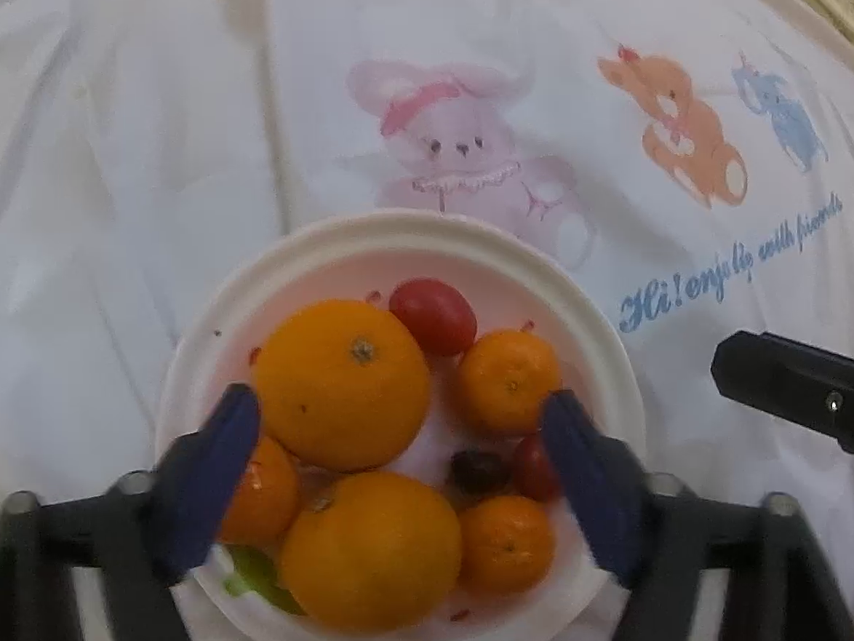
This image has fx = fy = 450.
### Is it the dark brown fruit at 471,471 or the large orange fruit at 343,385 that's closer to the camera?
The large orange fruit

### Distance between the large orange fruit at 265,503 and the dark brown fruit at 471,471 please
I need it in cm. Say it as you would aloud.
Eight centimetres

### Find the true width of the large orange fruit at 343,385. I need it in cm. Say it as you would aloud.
Six centimetres

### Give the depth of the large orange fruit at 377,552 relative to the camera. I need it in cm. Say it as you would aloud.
Eleven centimetres

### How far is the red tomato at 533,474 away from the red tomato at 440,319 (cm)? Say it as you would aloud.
Seven centimetres

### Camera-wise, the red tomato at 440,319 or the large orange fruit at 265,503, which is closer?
The large orange fruit

